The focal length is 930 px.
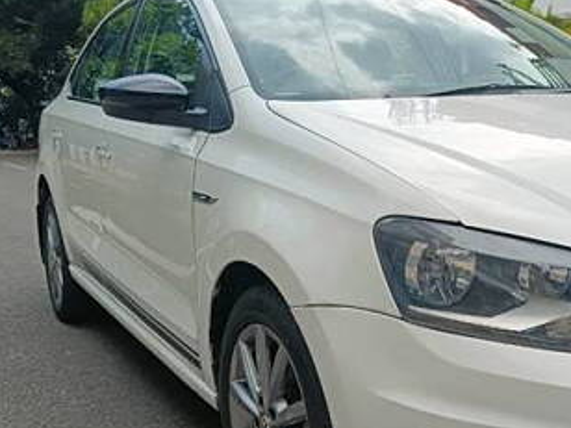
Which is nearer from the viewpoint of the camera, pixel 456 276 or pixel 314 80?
pixel 456 276

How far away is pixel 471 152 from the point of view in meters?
2.27

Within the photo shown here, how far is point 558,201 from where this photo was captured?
1.99 metres

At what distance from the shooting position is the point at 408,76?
3.01m

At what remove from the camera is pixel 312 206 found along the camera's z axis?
7.51 ft

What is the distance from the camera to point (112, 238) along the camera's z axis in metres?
3.92

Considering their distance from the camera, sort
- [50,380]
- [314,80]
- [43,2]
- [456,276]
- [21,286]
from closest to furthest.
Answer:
[456,276] < [314,80] < [50,380] < [21,286] < [43,2]

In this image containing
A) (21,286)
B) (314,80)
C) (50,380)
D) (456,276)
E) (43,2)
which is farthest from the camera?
(43,2)

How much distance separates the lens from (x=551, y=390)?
5.82 ft

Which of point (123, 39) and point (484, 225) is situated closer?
point (484, 225)

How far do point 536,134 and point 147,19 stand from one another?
2098 millimetres

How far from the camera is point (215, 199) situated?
9.06ft

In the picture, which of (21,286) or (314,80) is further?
(21,286)

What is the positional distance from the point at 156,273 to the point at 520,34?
5.39ft

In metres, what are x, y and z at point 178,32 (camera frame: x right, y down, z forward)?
(-0.39, -0.67, 3.52)

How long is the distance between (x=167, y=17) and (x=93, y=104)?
0.88 m

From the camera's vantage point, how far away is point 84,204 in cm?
440

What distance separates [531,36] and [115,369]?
7.72 ft

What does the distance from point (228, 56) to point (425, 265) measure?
130 centimetres

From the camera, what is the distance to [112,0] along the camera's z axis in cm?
1985

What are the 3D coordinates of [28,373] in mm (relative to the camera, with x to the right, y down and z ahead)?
(-1154, 725, 4382)

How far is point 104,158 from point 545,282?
2.51 meters

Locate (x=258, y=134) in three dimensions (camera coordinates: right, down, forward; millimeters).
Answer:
(-73, -225, 2666)
